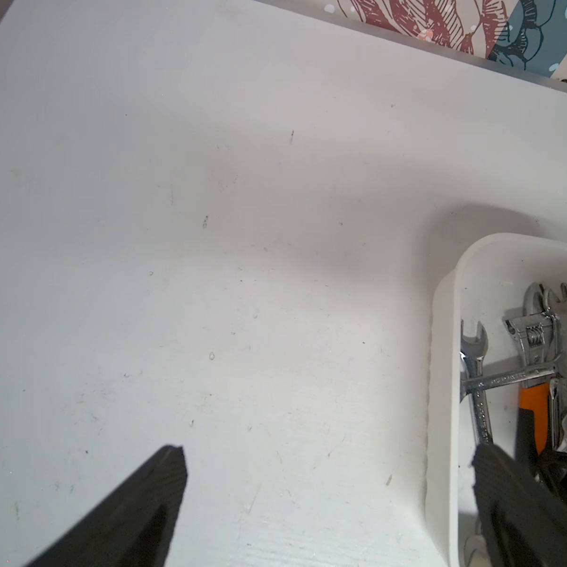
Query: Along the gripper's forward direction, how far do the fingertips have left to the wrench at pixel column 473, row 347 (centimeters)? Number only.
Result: 17
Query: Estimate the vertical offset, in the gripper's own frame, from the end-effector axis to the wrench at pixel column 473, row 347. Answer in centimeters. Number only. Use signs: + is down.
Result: 10
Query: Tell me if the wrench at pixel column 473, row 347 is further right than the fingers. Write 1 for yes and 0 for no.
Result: 1
